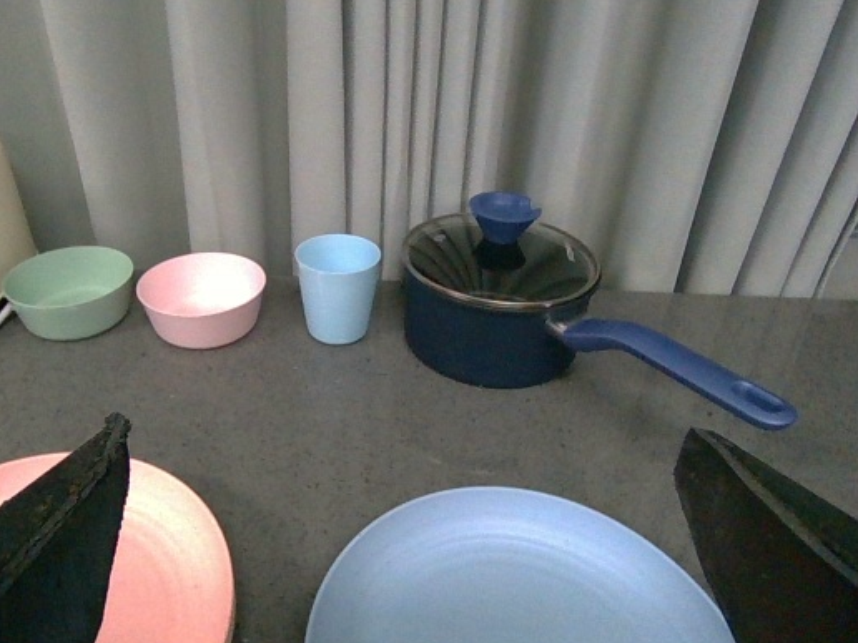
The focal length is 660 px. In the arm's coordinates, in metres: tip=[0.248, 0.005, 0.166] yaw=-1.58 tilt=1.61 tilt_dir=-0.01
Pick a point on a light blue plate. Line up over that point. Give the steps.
Light blue plate: pixel (526, 598)
Spot straight below the gripper: below the picture
Offset right in the picture ~ 0.088 m
Offset up in the picture ~ 0.176 m
Picture right, in the arm's axes = (cos(yaw), sin(yaw)) = (cos(-1.58), sin(-1.58)) = (-0.009, -1.000)
Picture up, in the arm's axes = (-sin(yaw), cos(yaw)) = (1.000, -0.009)
Move = offset right * picture right + offset up * picture up = 0.088 * (-0.009, -1.000) + 0.176 * (1.000, -0.009) = (0.175, -0.090) m
New position = tip + move = (0.248, 0.005) + (0.175, -0.090) = (0.423, -0.085) m
Distance to move = sqrt(0.175**2 + (-0.090)**2) = 0.197 m
Lined up before the move (within 0.02 m)? 0.197 >= 0.02, so no
